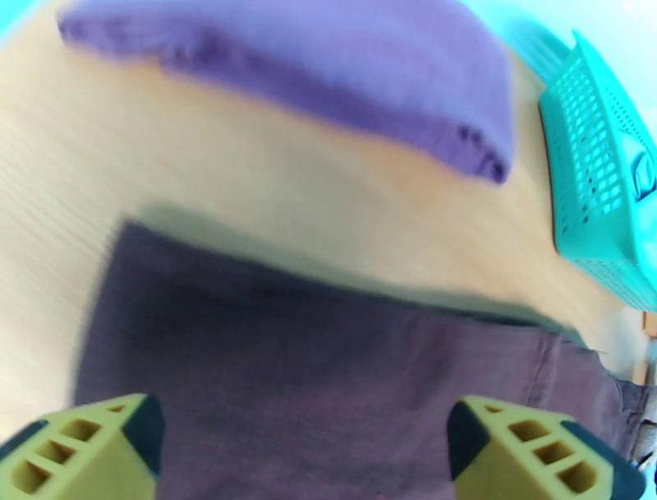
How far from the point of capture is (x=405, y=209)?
8.00 inches

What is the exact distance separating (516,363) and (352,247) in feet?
0.429

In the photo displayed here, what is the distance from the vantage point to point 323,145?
0.194 metres

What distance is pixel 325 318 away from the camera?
0.171 metres

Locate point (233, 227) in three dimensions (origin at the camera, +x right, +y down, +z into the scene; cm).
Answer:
(-3.8, -1.3, 17.0)

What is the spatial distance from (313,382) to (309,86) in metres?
0.158

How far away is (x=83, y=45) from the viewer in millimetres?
154

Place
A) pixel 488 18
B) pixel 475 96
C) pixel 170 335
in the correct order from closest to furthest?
1. pixel 170 335
2. pixel 475 96
3. pixel 488 18

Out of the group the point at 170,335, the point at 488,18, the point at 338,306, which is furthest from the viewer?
the point at 488,18

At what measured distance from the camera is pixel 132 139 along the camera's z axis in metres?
0.161

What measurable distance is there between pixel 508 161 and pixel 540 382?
0.152 meters

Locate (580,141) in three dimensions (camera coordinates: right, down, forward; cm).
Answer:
(24.4, -10.0, 22.1)

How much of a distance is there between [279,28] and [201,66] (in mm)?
49

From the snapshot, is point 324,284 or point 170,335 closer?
point 170,335

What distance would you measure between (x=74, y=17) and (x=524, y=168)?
1.200 ft

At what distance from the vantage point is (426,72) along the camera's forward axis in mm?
188

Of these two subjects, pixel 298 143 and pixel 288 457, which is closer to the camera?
pixel 288 457

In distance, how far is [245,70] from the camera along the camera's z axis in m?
0.171

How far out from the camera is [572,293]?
25.1 centimetres

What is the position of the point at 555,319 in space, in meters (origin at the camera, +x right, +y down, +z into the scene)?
(0.214, 0.058, 0.236)

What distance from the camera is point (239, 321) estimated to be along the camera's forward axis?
161 millimetres

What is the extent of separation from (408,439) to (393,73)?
0.215m

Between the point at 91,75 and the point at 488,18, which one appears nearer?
the point at 91,75
